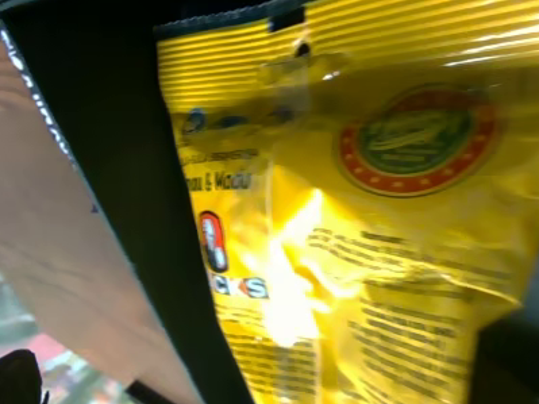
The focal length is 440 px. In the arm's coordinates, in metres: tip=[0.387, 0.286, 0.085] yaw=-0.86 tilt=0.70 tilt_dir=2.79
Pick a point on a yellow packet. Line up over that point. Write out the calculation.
Yellow packet: at (381, 122)
Where the gripper would land: (293, 323)
Gap right in the picture ≈ 0.003 m
Gap up in the picture ≈ 0.046 m
Picture right, in the arm's axes = (cos(yaw), sin(yaw)) = (cos(-0.86), sin(-0.86)) = (0.652, -0.758)
Picture up, in the arm's axes = (-sin(yaw), cos(yaw)) = (0.758, 0.652)
Move = gap right × picture right + gap up × picture up = 0.003 × (0.652, -0.758) + 0.046 × (0.758, 0.652) = (0.037, 0.028) m
Target = tip + move = (0.387, 0.286) + (0.037, 0.028) = (0.424, 0.314) m
Length of the move = √(0.037² + 0.028²) = 0.046 m
Lined up before moving (within 0.02 m)? 0.046 ≥ 0.02, so no
